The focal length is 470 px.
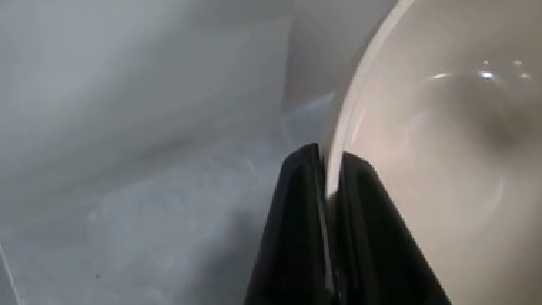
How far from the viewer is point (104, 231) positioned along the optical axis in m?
0.679

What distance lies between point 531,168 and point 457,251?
0.046 meters

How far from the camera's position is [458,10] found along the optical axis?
154 millimetres

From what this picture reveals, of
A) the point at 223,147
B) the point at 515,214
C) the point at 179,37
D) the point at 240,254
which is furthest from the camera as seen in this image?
the point at 240,254

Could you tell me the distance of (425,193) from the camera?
0.177 m

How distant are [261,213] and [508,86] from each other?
54.2 centimetres

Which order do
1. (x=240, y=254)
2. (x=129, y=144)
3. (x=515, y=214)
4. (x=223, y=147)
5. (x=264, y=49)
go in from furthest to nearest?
(x=240, y=254) → (x=223, y=147) → (x=129, y=144) → (x=264, y=49) → (x=515, y=214)

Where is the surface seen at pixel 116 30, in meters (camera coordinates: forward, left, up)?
(0.249, 0.080, 0.062)

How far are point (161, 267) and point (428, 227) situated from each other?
1.850 feet

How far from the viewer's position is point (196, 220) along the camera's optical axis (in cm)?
69.0

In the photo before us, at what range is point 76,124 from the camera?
0.334 meters

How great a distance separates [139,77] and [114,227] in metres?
0.428

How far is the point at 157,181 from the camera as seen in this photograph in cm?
69.9

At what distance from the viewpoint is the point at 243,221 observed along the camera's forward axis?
2.272ft

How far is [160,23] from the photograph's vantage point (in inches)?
10.27

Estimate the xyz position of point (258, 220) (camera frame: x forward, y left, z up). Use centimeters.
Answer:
(69.5, 1.8, -10.2)

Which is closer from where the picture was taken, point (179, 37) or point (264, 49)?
point (179, 37)

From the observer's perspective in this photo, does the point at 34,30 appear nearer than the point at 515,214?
No

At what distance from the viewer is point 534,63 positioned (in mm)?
173

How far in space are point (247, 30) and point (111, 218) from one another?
0.465 meters

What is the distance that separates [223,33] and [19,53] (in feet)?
0.385

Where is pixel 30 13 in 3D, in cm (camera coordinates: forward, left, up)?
(21.1, 10.4, 6.0)

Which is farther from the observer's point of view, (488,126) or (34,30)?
(34,30)
